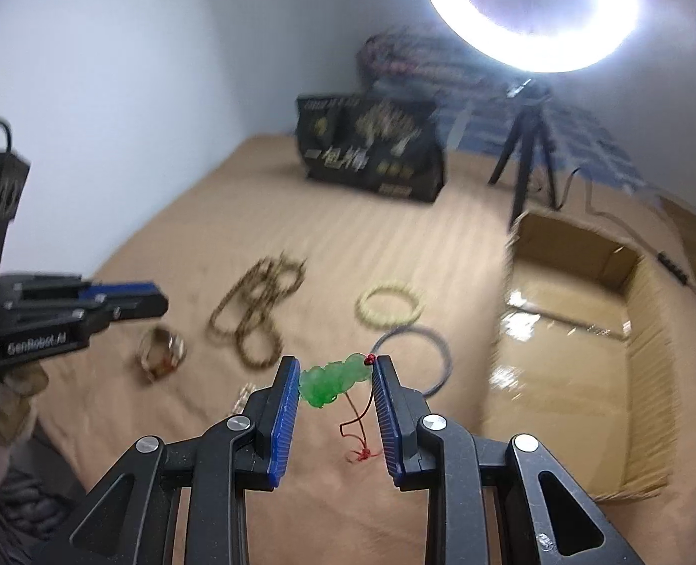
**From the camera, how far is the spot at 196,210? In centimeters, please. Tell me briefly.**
Relative to the camera, the spot at 196,210 sits at a depth of 49.0 centimeters.

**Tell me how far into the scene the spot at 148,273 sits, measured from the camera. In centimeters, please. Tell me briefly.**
From where the picture was taken, the spot at 148,273 is about 38.8 centimeters away.

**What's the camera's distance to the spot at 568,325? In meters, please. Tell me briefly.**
In camera coordinates, the spot at 568,325 has a depth of 0.246 meters.

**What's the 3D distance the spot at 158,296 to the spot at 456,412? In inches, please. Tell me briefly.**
The distance from the spot at 158,296 to the spot at 456,412 is 9.1 inches.

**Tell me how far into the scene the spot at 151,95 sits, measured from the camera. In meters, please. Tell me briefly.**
Along the camera's viewing axis, the spot at 151,95 is 0.414 meters out.

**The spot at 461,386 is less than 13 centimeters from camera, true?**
Nope.

